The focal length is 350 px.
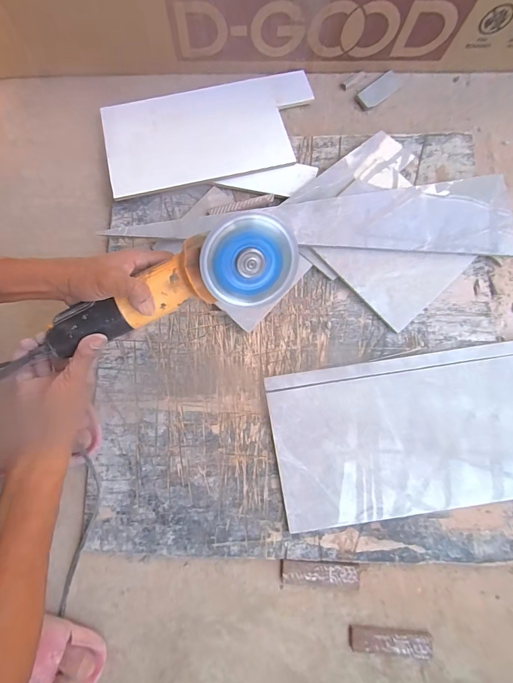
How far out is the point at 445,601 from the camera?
19.15 inches

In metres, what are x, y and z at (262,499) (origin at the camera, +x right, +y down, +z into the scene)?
(0.004, 0.210, 0.479)

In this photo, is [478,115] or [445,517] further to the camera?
[478,115]

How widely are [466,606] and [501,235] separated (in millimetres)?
499

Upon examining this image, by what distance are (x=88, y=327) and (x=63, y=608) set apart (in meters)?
0.351

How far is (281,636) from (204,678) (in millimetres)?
112

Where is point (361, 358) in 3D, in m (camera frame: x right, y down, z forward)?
(0.146, 0.021, 0.509)

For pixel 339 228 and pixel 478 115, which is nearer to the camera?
pixel 339 228

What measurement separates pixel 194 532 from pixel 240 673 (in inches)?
7.06

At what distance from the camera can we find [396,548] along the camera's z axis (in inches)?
18.85

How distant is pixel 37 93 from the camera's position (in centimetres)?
59.0

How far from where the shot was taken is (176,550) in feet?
1.525

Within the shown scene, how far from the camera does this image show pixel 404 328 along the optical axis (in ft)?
1.700

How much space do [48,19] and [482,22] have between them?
66.5 cm

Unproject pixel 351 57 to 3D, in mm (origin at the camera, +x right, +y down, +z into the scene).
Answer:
(154, -474, 569)

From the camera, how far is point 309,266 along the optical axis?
0.517 m

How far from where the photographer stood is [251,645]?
465 millimetres

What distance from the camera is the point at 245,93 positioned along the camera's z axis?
0.575 metres

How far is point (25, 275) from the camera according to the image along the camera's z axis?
33.4 centimetres

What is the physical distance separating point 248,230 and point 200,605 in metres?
0.476

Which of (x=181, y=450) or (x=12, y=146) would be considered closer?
(x=181, y=450)
